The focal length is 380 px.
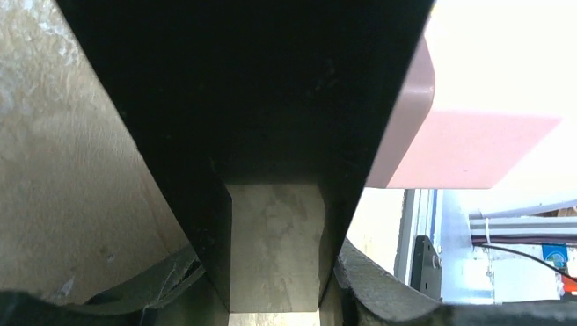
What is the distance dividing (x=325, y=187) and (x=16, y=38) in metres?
0.091

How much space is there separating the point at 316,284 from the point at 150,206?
0.197 feet

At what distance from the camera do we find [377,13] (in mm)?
38

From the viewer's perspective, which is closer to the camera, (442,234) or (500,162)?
(500,162)

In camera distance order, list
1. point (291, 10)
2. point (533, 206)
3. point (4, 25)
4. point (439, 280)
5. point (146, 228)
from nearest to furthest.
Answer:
point (291, 10), point (4, 25), point (146, 228), point (439, 280), point (533, 206)

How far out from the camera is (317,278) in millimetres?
105

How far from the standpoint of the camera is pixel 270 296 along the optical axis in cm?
11.8

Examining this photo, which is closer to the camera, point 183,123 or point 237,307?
point 183,123

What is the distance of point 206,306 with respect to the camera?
9.3 centimetres

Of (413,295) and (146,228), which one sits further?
(146,228)

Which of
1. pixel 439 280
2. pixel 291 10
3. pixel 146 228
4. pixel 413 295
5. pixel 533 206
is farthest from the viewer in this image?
pixel 533 206

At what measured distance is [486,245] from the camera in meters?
0.687

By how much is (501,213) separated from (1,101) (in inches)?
28.98

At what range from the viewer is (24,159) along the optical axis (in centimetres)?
9.7

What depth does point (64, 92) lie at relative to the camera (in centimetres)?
10.7

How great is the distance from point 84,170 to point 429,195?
0.408 metres

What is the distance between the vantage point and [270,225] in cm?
7.7

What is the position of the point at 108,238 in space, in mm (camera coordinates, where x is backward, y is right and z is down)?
(-113, -54, 23)

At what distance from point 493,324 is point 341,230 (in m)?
0.048

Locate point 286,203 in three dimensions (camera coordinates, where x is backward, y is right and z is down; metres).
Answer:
(-0.070, 0.000, 0.007)

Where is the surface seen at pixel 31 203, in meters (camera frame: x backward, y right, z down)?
(-0.097, -0.066, 0.010)

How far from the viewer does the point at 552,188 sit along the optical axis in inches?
22.99

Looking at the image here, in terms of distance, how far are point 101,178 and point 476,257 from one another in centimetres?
73.2
